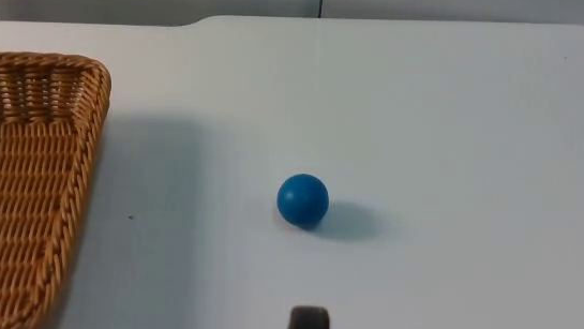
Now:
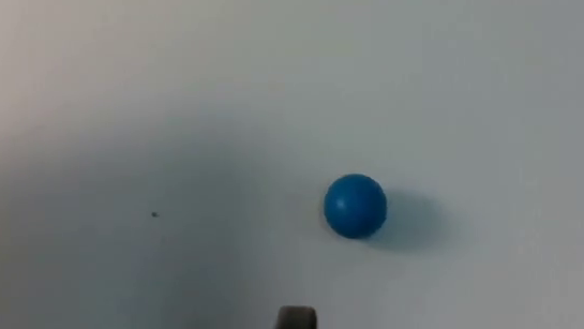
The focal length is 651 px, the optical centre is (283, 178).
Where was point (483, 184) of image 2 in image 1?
[406, 197]
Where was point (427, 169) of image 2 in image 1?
[360, 188]
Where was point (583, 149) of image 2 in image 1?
[481, 176]
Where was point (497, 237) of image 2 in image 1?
[421, 231]
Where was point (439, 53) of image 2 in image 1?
[363, 118]
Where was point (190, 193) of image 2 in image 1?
[161, 202]
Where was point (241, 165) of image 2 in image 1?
[206, 184]
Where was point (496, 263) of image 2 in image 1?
[422, 247]
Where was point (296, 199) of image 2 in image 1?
[252, 206]
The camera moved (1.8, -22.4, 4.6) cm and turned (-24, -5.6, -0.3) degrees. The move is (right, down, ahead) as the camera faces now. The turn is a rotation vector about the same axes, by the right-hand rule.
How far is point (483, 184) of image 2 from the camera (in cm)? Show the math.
Match in image 1: (406, 197)
Lens distortion: small
With the camera's turn undone = (406, 197) rotated by (24, 5.6, 0.3) degrees = (488, -92)
Disparity in y = -92 − 184 = -276 px
Pixels from centre = -92 − 178 = -270 px
Depth = (focal length × move down − pixels from centre × move ahead) / disparity = (651 × (-22.4) − (-270) × 4.6) / (-276) = (-14582.4 − (-1242)) / (-276) = -13340.4 / (-276) = 48.3 cm
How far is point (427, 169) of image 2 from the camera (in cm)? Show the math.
Match in image 1: (360, 188)
Lens distortion: small
With the camera's turn undone = (360, 188) rotated by (24, 5.6, 0.3) degrees = (437, -102)
Disparity in y = -102 − 169 = -271 px
Pixels from centre = -102 − 178 = -280 px
Depth = (focal length × move down − pixels from centre × move ahead) / disparity = (651 × (-22.4) − (-280) × 4.6) / (-271) = (-14582.4 − (-1288)) / (-271) = -13294.4 / (-271) = 49.1 cm
